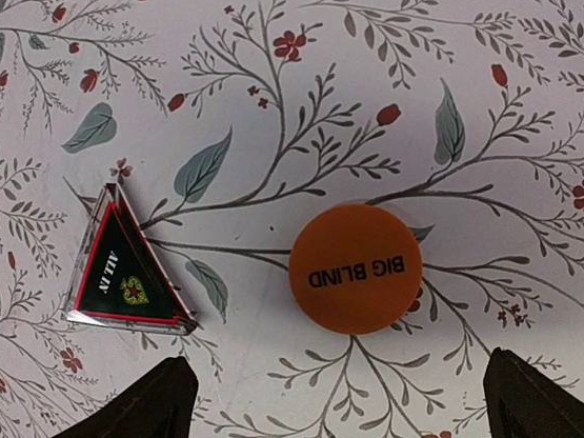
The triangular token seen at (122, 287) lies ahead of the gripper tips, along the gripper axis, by 1.5in.
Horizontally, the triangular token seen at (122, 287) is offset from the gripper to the left.
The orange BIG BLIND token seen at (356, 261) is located 1.8in from the end effector's fingertips.
